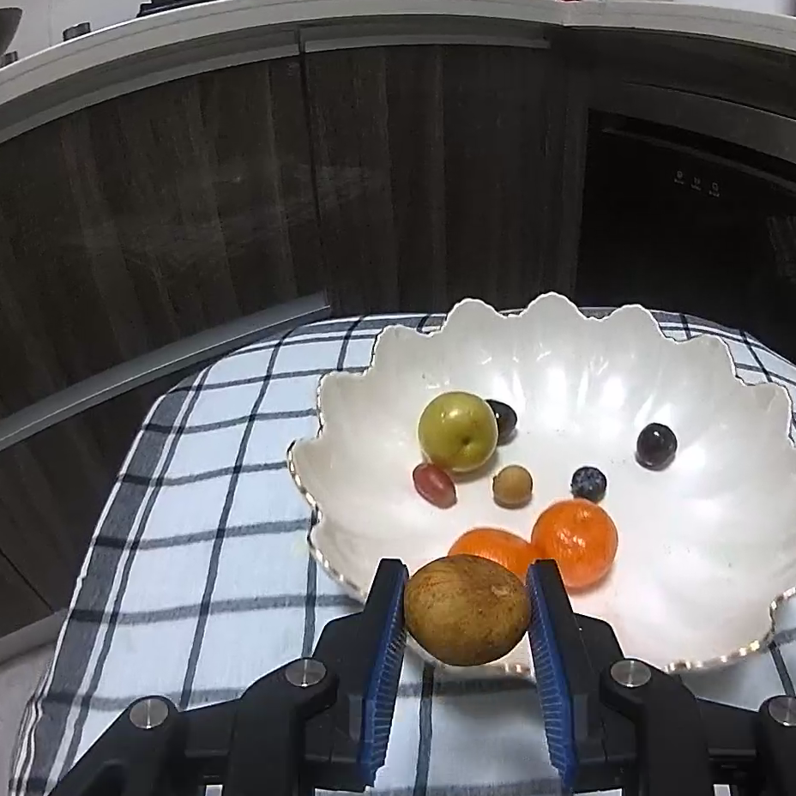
If someone named the wrong side of the blueberry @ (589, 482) for the green-yellow round fruit @ (455, 428) from the camera's view, which side would the error say: left or right?
A: right
B: left
A
Counting sideways only, which of the blueberry or the green-yellow round fruit @ (455, 428) sits farther from the right side of the frame?
A: the green-yellow round fruit
B: the blueberry
A
